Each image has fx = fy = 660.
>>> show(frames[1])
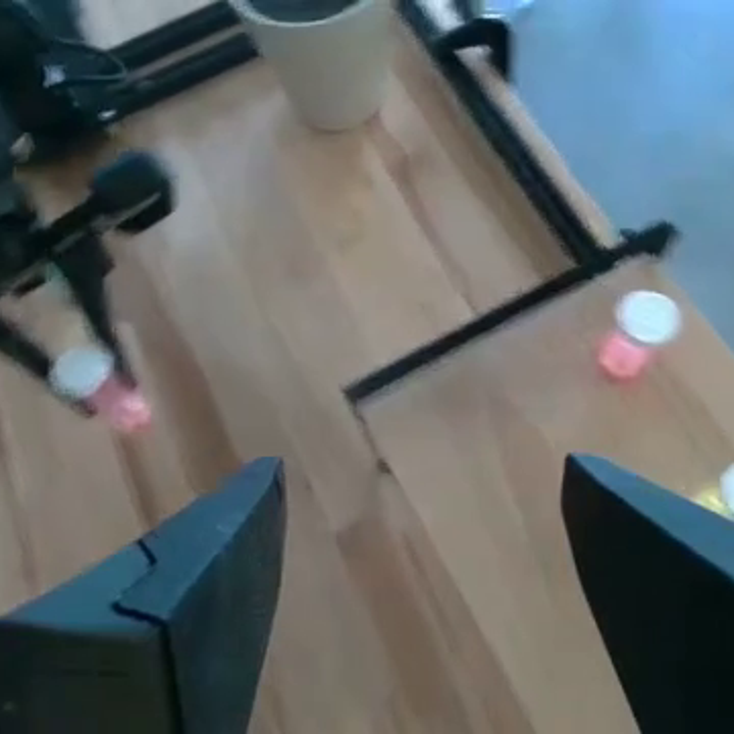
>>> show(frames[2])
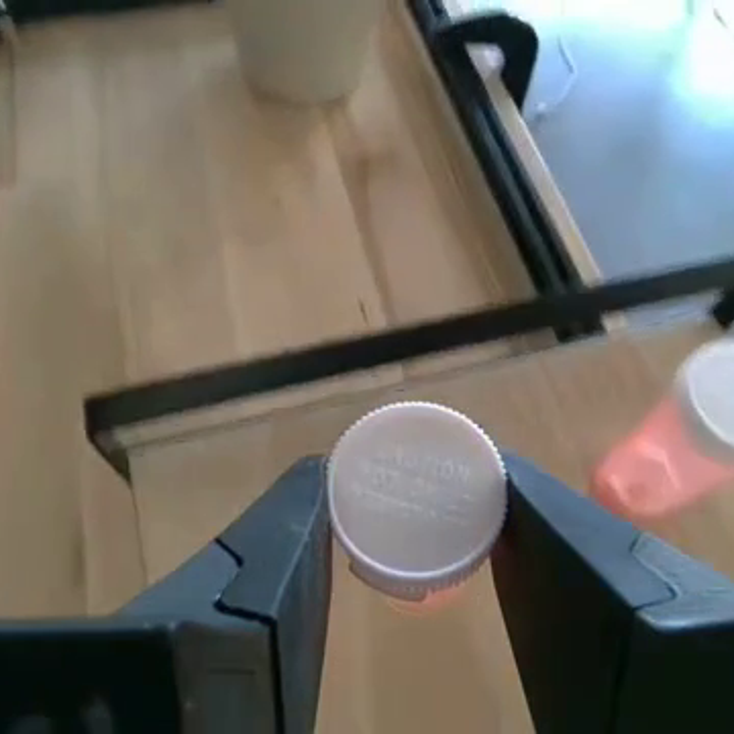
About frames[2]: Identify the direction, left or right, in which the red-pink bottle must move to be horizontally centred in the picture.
Left.
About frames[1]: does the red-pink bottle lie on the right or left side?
Right.
